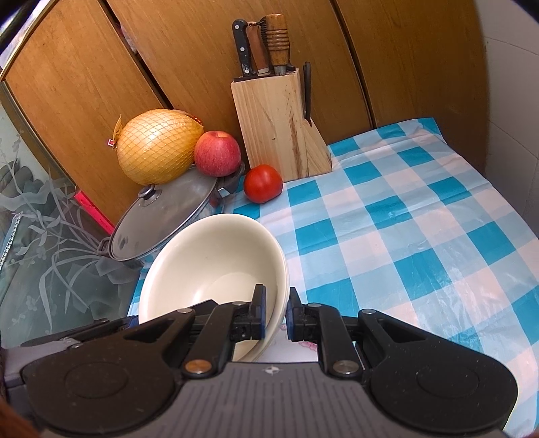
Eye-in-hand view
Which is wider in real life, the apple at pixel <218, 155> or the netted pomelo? netted pomelo
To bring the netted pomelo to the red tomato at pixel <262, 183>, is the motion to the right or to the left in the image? right
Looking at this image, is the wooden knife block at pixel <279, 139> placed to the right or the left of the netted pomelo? right
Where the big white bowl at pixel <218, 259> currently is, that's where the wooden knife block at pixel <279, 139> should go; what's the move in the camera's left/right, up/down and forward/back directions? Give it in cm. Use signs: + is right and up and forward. (-5.4, -18.5, -23.7)
